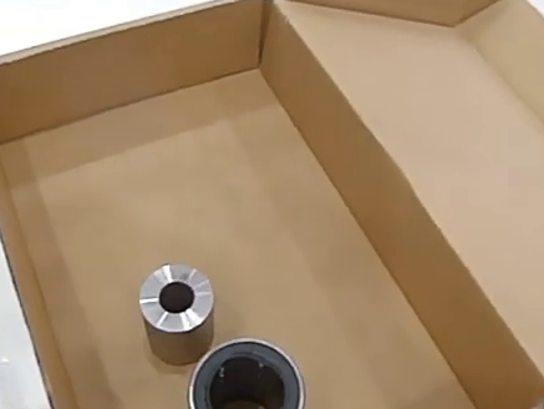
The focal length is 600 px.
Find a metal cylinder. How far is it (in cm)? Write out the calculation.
Pixel: (178, 294)
Endpoints: (176, 263), (176, 364)
Apparent size = 364 - 263 = 101 px
True size ≈ 5.5 cm
Depth = focal length × true size / apparent size = 600 × 5.5 / 101 = 32.7 cm
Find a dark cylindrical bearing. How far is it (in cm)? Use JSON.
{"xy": [244, 395], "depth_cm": 29.6}
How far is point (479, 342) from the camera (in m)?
0.313
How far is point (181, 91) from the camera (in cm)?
43.9
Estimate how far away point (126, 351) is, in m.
0.335
